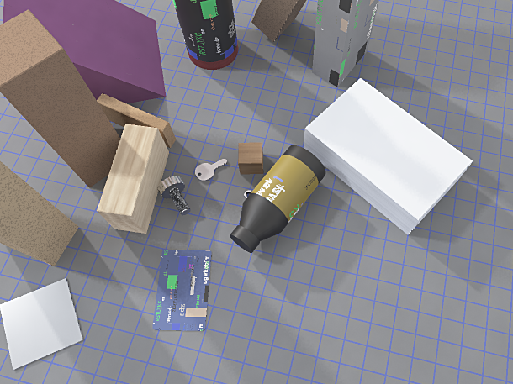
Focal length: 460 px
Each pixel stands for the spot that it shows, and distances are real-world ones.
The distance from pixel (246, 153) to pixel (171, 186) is 91 millimeters.
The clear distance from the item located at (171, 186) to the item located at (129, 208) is 4 millimeters.
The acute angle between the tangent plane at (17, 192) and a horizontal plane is 90°.
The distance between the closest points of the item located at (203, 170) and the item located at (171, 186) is 19 millimeters.
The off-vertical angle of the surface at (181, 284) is 90°.
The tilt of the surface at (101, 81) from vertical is 0°.
